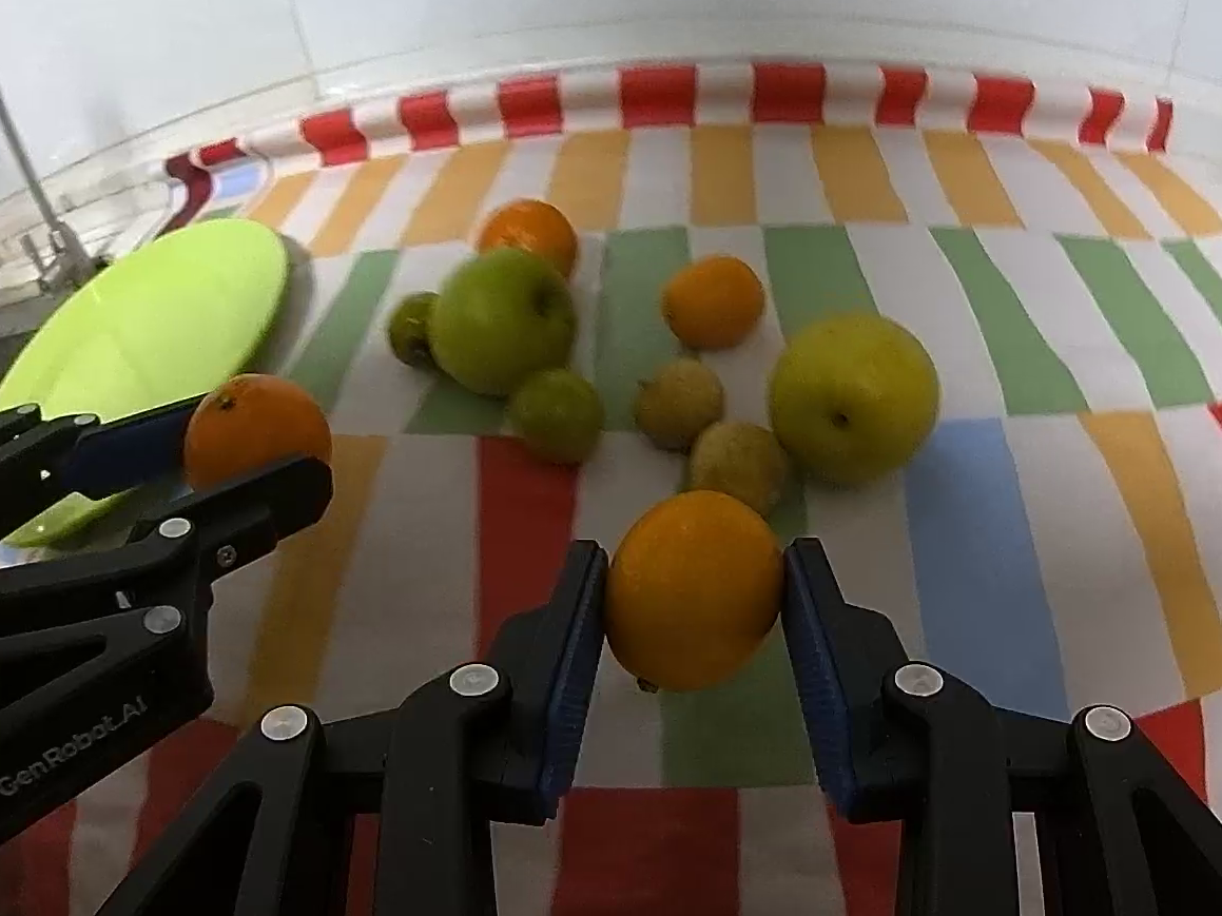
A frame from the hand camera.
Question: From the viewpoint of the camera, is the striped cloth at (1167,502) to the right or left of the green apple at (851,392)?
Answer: right

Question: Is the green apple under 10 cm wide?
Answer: yep

